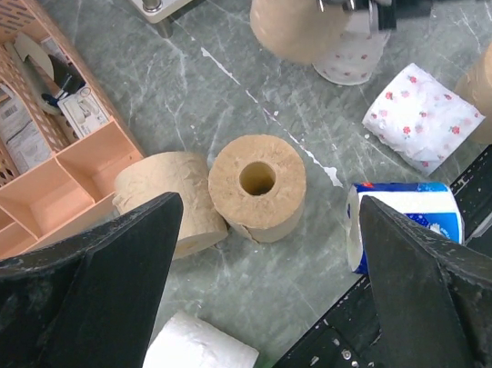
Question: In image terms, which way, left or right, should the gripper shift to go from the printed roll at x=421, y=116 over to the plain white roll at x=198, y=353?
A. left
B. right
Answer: A.

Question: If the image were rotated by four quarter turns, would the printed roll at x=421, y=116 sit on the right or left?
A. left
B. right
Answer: B.

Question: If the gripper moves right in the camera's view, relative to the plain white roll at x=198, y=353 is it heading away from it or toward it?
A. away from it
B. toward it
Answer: A.

